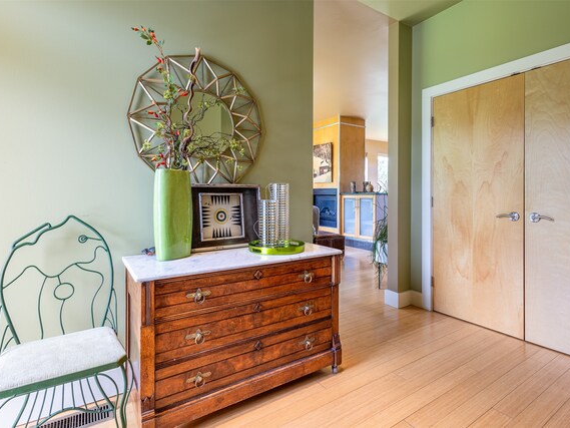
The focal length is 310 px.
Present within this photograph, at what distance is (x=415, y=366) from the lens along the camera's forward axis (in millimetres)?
2040

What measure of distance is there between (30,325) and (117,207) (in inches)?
27.3

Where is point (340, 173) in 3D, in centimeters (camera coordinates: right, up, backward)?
(127, 92, -715)

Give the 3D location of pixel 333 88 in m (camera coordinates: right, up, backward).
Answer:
(0.81, 2.11, -5.24)

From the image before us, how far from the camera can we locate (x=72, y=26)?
1629 mm

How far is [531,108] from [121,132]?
282cm

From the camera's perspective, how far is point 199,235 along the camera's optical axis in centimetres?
190

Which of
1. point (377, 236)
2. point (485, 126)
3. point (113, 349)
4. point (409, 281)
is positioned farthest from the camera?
point (377, 236)

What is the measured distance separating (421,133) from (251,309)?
2450 mm

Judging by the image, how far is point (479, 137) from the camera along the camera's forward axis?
261 cm

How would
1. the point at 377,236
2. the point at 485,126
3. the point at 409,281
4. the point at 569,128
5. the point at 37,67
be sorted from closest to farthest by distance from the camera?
the point at 37,67
the point at 569,128
the point at 485,126
the point at 409,281
the point at 377,236

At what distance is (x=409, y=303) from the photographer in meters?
3.19

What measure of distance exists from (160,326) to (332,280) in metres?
0.99

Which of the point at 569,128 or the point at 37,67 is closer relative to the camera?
the point at 37,67

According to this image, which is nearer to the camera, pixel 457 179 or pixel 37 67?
pixel 37 67

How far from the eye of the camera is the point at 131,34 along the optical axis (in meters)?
1.77

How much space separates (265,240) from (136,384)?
1.00 meters

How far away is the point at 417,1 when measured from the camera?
2674 millimetres

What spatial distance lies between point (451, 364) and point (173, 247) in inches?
76.0

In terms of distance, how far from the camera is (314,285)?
1851mm

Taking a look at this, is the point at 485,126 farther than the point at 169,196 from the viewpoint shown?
Yes

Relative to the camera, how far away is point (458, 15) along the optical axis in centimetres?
271

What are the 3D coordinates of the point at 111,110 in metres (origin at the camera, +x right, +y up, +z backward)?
(-0.95, 0.57, -1.73)
